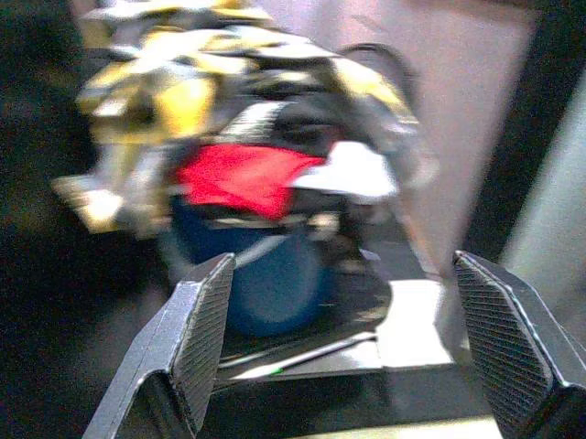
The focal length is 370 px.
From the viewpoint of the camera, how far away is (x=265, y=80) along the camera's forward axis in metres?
0.407

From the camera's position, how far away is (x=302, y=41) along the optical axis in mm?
423

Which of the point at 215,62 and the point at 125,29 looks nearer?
the point at 215,62

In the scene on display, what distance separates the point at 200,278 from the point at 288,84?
1.170ft

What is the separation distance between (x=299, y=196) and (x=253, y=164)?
52 mm

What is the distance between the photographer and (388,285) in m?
0.695

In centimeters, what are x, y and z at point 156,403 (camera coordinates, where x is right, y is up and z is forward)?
(-2.6, -3.4, 6.9)

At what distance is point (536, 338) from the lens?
7.3 cm

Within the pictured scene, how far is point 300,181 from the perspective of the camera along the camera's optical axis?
0.348 m

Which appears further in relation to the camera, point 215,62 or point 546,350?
point 215,62

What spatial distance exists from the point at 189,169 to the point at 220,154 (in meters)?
0.032

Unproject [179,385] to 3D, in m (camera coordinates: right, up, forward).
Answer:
(-0.022, -0.032, 0.072)

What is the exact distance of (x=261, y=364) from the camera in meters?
0.611

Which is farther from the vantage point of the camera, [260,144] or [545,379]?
[260,144]

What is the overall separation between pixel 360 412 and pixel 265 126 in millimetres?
749

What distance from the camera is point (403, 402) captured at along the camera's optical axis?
88.3cm

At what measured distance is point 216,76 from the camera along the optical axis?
356mm

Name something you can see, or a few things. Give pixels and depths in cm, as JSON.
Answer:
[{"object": "yellow-and-grey patterned garment", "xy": [183, 78], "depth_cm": 33.4}]
